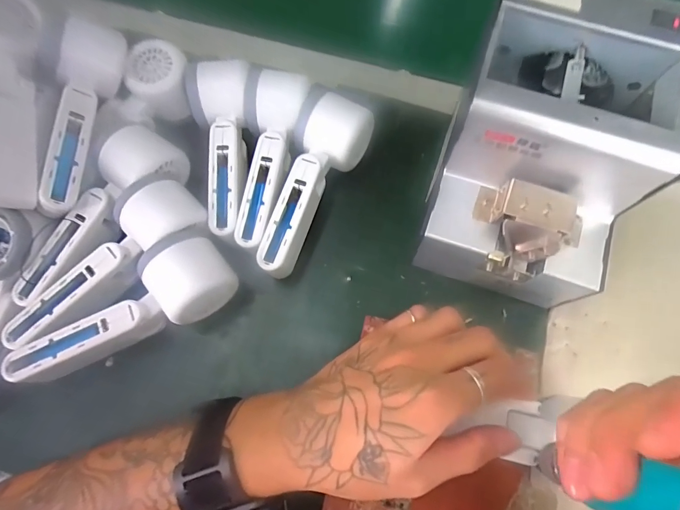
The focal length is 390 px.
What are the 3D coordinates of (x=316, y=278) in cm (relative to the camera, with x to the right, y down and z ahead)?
(-2.0, 2.0, 33.9)

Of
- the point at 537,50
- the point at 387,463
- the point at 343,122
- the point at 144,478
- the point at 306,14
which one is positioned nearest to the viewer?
the point at 387,463

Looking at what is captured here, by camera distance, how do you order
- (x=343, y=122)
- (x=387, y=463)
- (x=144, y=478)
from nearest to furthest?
(x=387, y=463)
(x=144, y=478)
(x=343, y=122)

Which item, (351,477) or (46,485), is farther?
(46,485)

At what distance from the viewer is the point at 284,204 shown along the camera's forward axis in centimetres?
31.8

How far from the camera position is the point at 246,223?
0.316 meters

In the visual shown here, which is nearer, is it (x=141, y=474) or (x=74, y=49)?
(x=141, y=474)

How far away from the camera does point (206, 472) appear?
214mm

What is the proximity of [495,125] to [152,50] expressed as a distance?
30.1 centimetres

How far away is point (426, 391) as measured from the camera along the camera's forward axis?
0.204m

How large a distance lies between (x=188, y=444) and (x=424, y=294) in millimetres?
205

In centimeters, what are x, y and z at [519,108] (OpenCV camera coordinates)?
(10.0, -8.1, 21.1)

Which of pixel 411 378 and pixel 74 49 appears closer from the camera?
pixel 411 378

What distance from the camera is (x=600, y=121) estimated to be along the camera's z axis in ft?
0.688

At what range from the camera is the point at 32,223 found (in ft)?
0.998

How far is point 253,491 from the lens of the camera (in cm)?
21.4

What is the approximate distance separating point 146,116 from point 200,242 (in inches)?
5.54

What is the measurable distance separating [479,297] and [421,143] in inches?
6.05

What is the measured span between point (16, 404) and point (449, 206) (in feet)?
1.269

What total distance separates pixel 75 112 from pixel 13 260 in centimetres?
12.1

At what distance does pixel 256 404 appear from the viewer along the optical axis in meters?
0.240

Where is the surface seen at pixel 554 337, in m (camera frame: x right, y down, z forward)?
(0.179, 0.069, 0.313)

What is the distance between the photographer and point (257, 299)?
0.328 m
